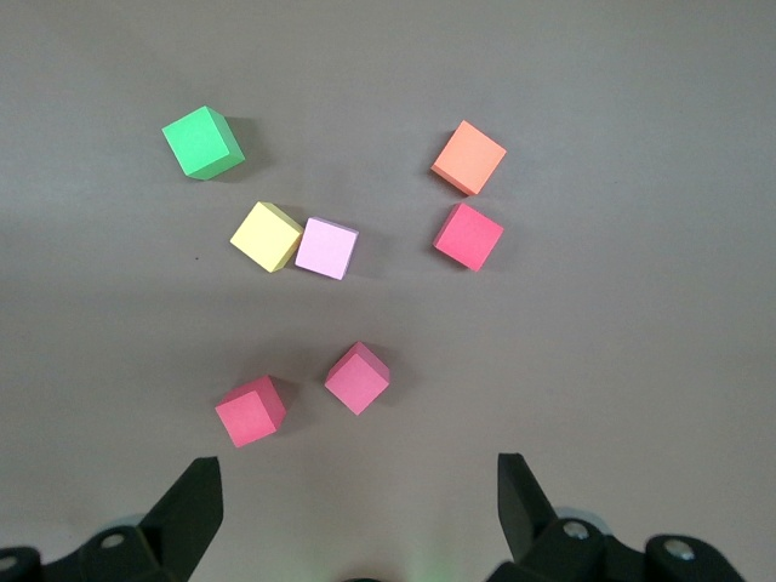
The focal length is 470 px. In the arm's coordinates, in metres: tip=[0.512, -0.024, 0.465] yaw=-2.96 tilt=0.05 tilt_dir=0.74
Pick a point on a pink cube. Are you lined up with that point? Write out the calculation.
Pink cube: at (467, 237)
Going straight down, the gripper lands at: (393, 288)
Error right in the image: about 0.090 m
Error up in the image: about 0.068 m
Image right, in the arm's axes = (cos(yaw), sin(yaw)) = (cos(-2.96), sin(-2.96)) = (-0.984, -0.181)
Image up, in the arm's axes = (-sin(yaw), cos(yaw)) = (0.181, -0.984)
Move = error right * image right + error up * image up = 0.090 * (-0.984, -0.181) + 0.068 * (0.181, -0.984) = (-0.076, -0.083) m
New position = tip + move = (0.512, -0.024) + (-0.076, -0.083) = (0.436, -0.107) m
Distance to move = sqrt((-0.076)^2 + (-0.083)^2) = 0.113 m
Lined up (within 0.02 m)? 0.113 >= 0.02, so no
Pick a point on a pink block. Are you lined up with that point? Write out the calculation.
Pink block: at (359, 376)
Going straight down, the gripper lands at: (393, 288)
Error right in the image: about -0.042 m
Error up in the image: about -0.103 m
Image right, in the arm's axes = (cos(yaw), sin(yaw)) = (cos(-2.96), sin(-2.96)) = (-0.984, -0.181)
Image up, in the arm's axes = (-sin(yaw), cos(yaw)) = (0.181, -0.984)
Move = error right * image right + error up * image up = -0.042 * (-0.984, -0.181) + (-0.103) * (0.181, -0.984) = (0.023, 0.109) m
New position = tip + move = (0.512, -0.024) + (0.023, 0.109) = (0.535, 0.085) m
Distance to move = sqrt(0.023^2 + 0.109^2) = 0.111 m
Lined up (within 0.02 m)? 0.111 >= 0.02, so no
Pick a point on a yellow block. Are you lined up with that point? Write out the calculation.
Yellow block: at (268, 235)
Going straight down, the gripper lands at: (393, 288)
Error right in the image: about -0.147 m
Error up in the image: about 0.072 m
Image right, in the arm's axes = (cos(yaw), sin(yaw)) = (cos(-2.96), sin(-2.96)) = (-0.984, -0.181)
Image up, in the arm's axes = (-sin(yaw), cos(yaw)) = (0.181, -0.984)
Move = error right * image right + error up * image up = -0.147 * (-0.984, -0.181) + 0.072 * (0.181, -0.984) = (0.158, -0.044) m
New position = tip + move = (0.512, -0.024) + (0.158, -0.044) = (0.670, -0.068) m
Distance to move = sqrt(0.158^2 + (-0.044)^2) = 0.164 m
Lined up (within 0.02 m)? 0.164 >= 0.02, so no
